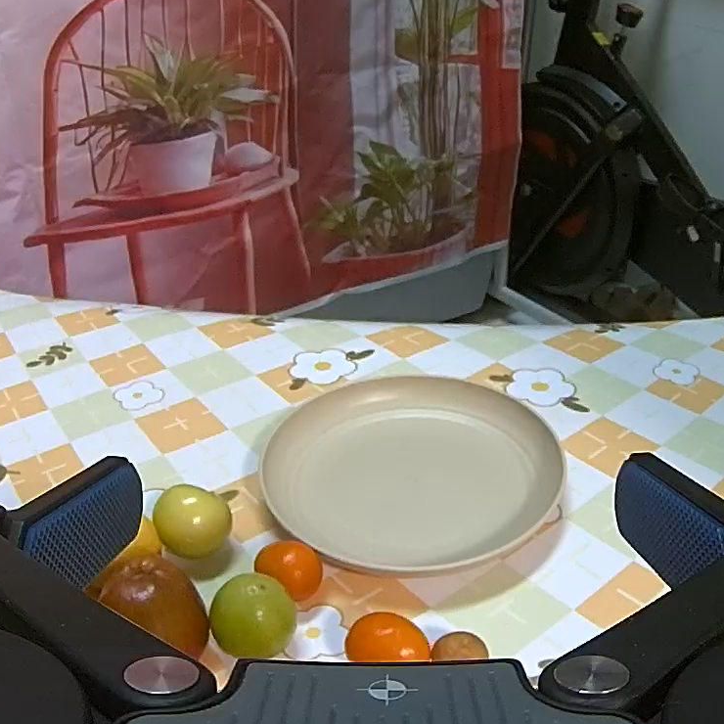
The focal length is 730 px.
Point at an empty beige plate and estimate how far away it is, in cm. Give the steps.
Location: (413, 468)
Opposite edges: (261, 488), (565, 461)
Size in pixels = √((565 - 261)² + (488 - 461)²) = 305 px
True size ≈ 19.4 cm
Distance = focal length × true size / size in pixels = 730 × 19.4 / 305 = 46.4 cm
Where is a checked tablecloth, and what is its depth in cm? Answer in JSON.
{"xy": [41, 389], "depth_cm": 57.4}
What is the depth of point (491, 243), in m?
1.52
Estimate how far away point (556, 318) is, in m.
1.51
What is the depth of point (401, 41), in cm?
122.0
